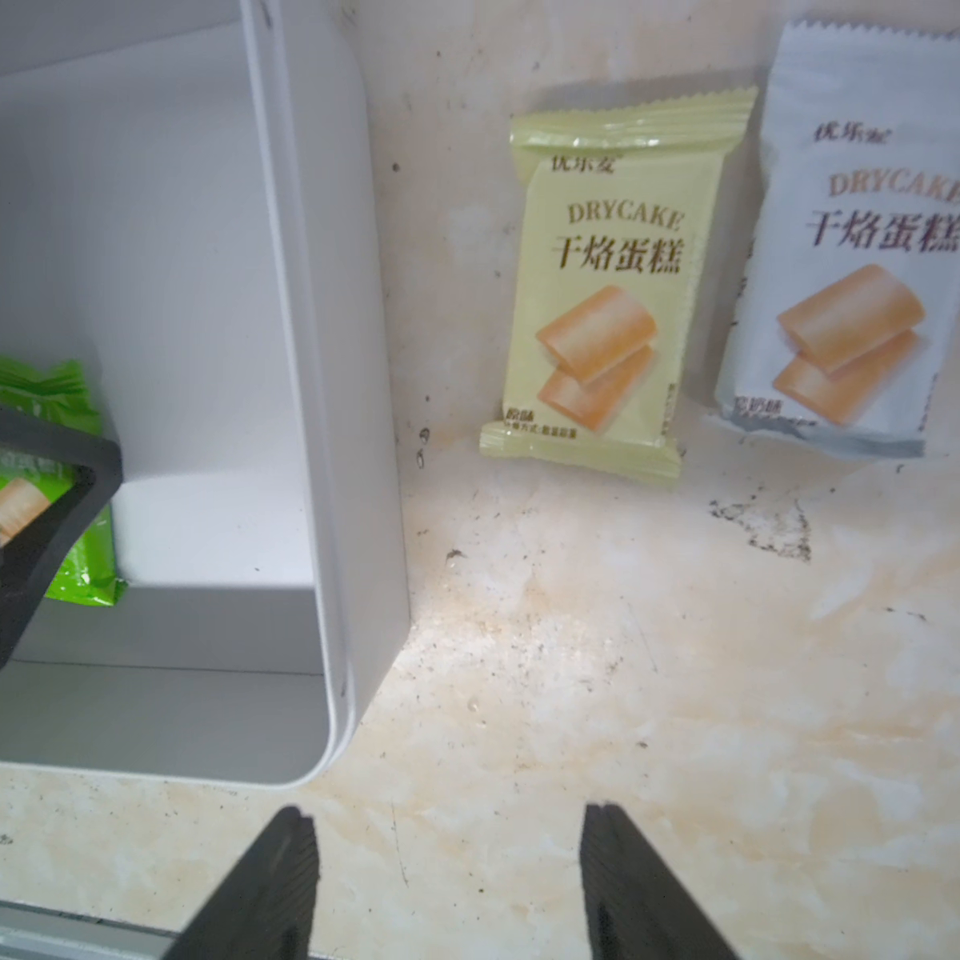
(1) Is the pointing axis of your fingers within 37 millimetres of the pale yellow packet at 608,283? True or false?
Solution: false
(2) The white packet at 858,248, relative to the gripper: left side or right side?
Solution: right
(3) how far till the fingertips are even with the white packet at 858,248
No need to be exact. Spell it out.
Solution: seventy millimetres
(4) Along the gripper's pointing direction, would the pale yellow packet at 608,283 lie beyond a 60 millimetres advance? True or false?
Solution: true
